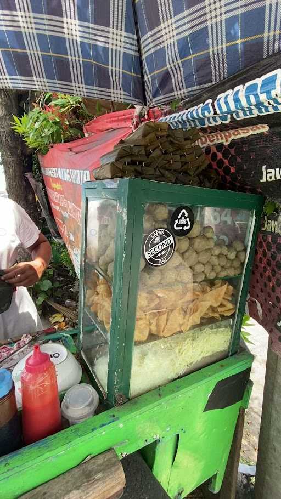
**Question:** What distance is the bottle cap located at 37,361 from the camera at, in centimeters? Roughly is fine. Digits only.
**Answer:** 59

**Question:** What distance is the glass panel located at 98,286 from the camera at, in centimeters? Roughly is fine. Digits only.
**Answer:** 78

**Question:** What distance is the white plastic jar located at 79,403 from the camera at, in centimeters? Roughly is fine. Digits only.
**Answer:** 69

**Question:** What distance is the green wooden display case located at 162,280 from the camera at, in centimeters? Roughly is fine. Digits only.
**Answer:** 68

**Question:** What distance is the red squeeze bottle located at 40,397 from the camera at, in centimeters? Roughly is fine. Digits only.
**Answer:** 60

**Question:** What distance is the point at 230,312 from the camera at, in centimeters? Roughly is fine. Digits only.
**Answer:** 80

